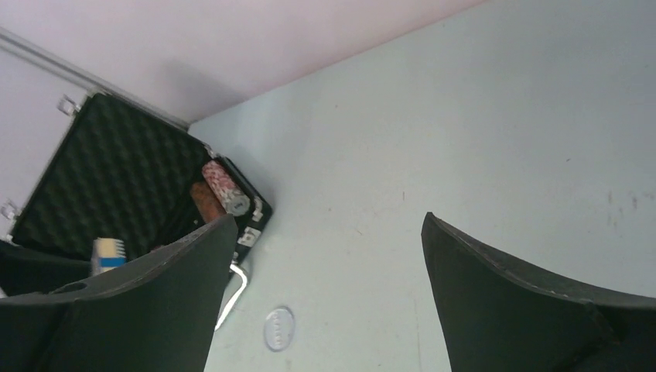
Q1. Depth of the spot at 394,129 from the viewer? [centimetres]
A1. 41.0

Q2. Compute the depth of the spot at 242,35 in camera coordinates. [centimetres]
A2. 52.7

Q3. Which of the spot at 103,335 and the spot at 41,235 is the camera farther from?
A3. spot at 41,235

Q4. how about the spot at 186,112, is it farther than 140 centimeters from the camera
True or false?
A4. False

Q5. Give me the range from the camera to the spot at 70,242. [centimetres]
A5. 58.0

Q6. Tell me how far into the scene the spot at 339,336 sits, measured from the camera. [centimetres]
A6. 35.7

